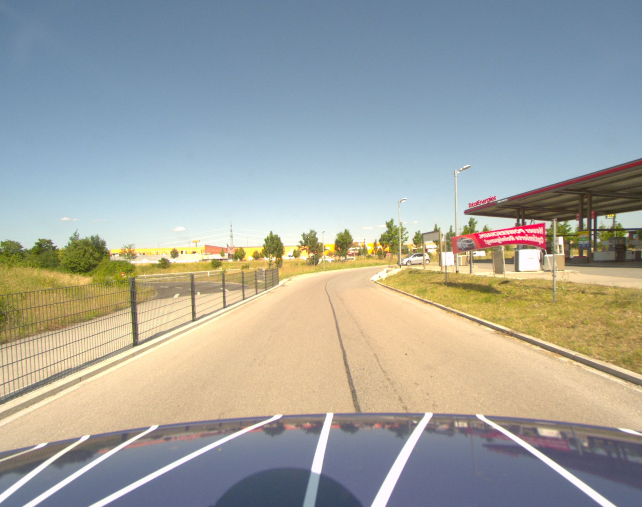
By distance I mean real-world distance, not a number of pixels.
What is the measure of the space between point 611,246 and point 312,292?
81.7 ft

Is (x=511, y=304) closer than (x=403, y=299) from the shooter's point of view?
Yes

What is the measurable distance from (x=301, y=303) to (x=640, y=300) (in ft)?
33.3

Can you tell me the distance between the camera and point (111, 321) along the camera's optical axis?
38.7ft

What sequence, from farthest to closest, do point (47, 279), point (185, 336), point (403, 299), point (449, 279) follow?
point (47, 279) → point (449, 279) → point (403, 299) → point (185, 336)

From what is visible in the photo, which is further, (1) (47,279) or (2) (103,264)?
(2) (103,264)

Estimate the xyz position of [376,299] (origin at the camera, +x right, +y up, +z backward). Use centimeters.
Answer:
(243, -204, -1259)

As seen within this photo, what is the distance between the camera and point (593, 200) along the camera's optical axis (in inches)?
1017

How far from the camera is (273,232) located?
37.9 metres

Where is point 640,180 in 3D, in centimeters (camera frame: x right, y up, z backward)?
(2230, 503, -1988)

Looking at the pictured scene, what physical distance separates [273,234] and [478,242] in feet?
97.3

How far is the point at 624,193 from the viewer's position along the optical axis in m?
23.2

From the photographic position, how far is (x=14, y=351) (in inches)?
303

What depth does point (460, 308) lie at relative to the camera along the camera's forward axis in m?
8.93

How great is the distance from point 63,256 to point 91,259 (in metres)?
6.95

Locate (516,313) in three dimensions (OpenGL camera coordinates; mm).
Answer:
(5093, -1556, -7366)

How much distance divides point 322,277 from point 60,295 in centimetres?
1903

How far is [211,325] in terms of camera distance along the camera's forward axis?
8.54 m

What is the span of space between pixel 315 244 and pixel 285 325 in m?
35.3

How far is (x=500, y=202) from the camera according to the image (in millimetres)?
28658

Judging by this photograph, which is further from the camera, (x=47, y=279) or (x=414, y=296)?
(x=47, y=279)

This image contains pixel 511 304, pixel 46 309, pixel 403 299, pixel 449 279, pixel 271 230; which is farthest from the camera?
pixel 271 230

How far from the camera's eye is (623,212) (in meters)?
28.4
